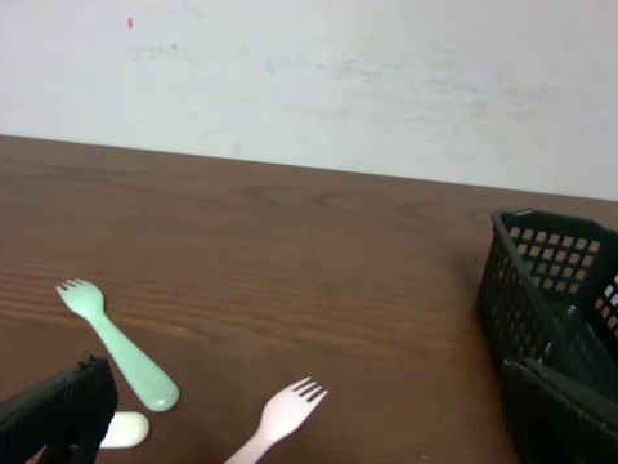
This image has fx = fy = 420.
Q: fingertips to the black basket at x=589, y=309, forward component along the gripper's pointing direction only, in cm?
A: 24.6 cm
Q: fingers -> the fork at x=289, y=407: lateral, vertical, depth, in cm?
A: left: 1.0 cm, down: 14.6 cm and forward: 12.0 cm
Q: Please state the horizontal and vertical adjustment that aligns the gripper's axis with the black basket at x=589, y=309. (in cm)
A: right: 26.6 cm and down: 16.3 cm
